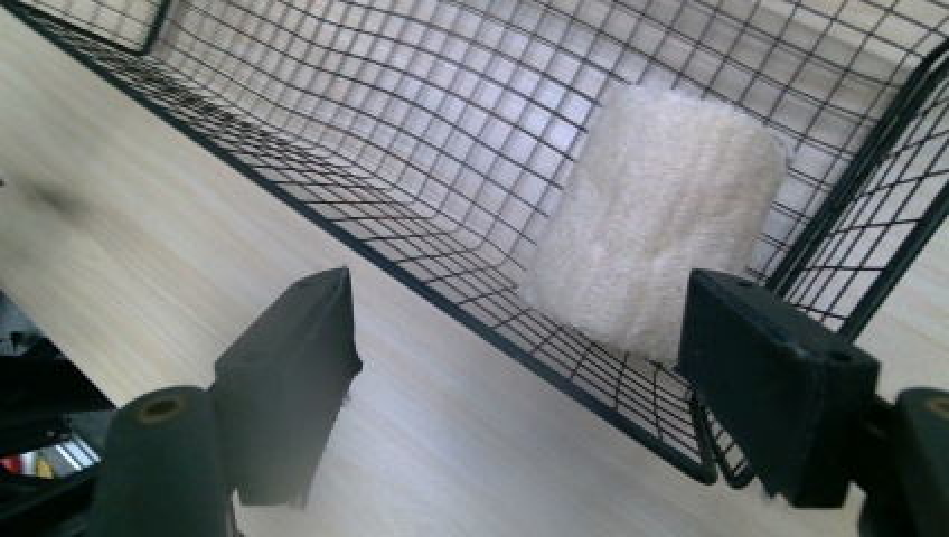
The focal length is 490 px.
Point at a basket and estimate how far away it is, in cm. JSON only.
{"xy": [399, 110], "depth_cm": 23.8}
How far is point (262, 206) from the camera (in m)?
0.268
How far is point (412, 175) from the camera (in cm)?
23.5
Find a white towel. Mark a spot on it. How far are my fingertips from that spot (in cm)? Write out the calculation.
Where the fingertips would meet: at (512, 296), depth ~ 11.2 cm
White towel: at (674, 184), depth ~ 13.3 cm
Ahead = object depth - fingertip depth = 13.3 - 11.2 = 2.1 cm
Right of the fingertips ~ 4.6 cm
Down from the fingertips ~ -2.9 cm
Straight-line distance = sqrt(ahead**2 + right**2 + down**2) = sqrt(2.1**2 + 4.6**2 + (-2.9)**2) = 5.8 cm
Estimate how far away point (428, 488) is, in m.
0.228
